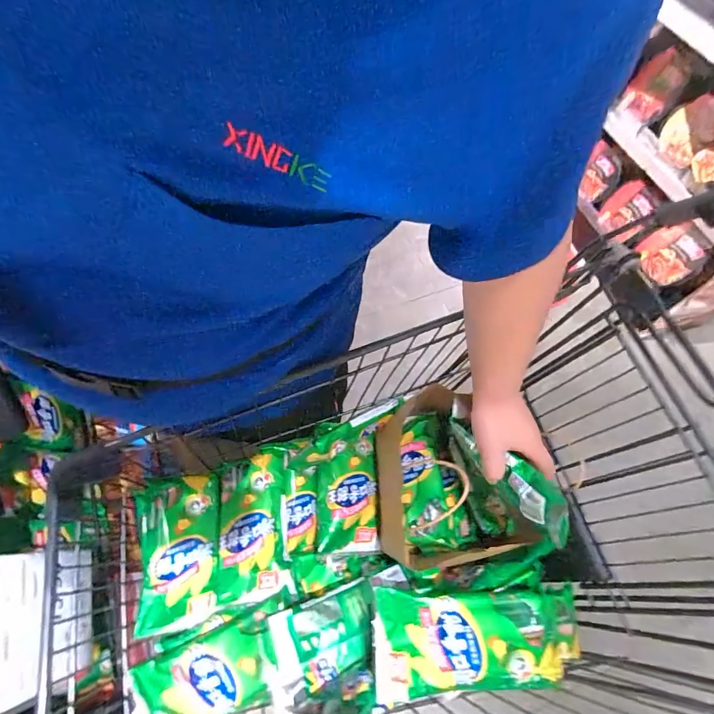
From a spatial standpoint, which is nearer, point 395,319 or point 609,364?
point 609,364

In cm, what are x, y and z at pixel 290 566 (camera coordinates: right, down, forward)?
(-9.4, 29.8, 54.9)

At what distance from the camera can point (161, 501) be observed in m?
0.55

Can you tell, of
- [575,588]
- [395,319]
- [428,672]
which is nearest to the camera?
[428,672]

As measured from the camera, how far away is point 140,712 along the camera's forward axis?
1.486ft

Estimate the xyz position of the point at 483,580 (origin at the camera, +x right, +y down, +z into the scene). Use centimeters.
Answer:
(15.6, 27.6, 47.6)

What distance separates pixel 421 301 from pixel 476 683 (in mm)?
935

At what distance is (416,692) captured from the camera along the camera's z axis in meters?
0.41

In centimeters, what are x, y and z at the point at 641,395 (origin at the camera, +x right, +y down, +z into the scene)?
(33.0, 4.4, 44.7)

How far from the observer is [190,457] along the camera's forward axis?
576 millimetres

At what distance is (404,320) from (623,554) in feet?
2.68

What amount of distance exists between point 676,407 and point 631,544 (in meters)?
0.18

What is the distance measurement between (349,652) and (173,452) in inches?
14.04

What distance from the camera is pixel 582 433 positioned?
1.679 feet

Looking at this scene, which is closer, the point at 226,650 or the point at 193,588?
the point at 226,650

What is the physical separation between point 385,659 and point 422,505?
7.51 inches

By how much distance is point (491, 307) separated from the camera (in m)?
0.41

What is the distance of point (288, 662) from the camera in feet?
1.54

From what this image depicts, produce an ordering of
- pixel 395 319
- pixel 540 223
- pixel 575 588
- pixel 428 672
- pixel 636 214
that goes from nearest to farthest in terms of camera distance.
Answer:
1. pixel 540 223
2. pixel 428 672
3. pixel 575 588
4. pixel 395 319
5. pixel 636 214

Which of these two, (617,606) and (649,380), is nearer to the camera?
(649,380)

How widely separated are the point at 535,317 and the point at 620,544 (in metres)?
0.32

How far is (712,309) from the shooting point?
1331mm

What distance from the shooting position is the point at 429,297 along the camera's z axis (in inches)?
46.63
